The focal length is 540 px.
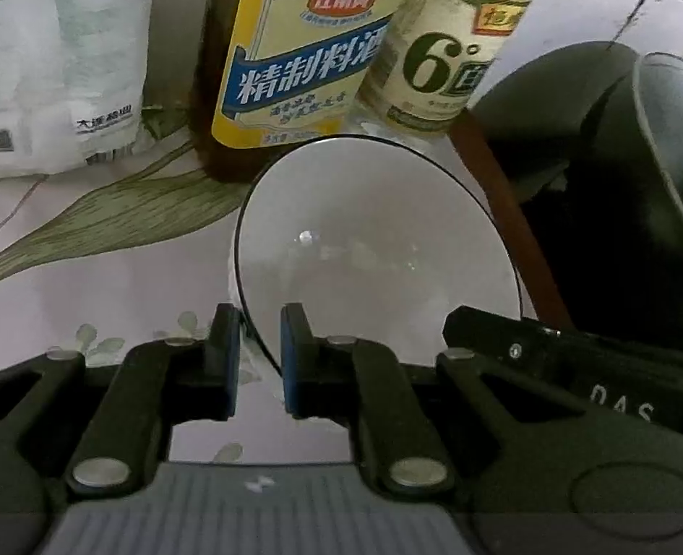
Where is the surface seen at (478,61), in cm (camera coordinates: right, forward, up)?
(7.1, 24.9, 10.4)

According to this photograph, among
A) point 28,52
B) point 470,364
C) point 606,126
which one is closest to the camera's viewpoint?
point 470,364

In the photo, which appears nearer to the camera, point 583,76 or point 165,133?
point 165,133

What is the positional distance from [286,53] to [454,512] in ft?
0.620

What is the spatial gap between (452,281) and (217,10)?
15.4cm

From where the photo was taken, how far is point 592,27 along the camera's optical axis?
360 mm

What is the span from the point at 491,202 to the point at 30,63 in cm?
27.4

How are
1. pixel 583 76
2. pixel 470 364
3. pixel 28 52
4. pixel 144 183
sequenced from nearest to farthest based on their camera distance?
pixel 470 364
pixel 28 52
pixel 144 183
pixel 583 76

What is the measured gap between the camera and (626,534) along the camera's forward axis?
52 mm

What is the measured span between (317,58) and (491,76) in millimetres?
215

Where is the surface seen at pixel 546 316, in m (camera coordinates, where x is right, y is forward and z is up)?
(0.125, 0.312, -0.027)

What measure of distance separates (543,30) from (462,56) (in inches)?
6.05

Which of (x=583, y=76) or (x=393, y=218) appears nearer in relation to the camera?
(x=393, y=218)

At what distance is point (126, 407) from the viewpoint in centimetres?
7.6

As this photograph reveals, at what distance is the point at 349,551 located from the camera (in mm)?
53

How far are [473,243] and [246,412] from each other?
12.0 centimetres

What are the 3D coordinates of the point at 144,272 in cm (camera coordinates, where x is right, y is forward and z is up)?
(-9.1, 24.2, 0.1)

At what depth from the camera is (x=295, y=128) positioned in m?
0.255

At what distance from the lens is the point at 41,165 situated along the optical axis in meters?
0.217

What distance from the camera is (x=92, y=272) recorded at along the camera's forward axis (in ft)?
0.760

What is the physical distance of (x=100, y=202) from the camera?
24.6 centimetres

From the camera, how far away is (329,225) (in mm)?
207

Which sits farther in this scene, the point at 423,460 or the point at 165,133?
the point at 165,133
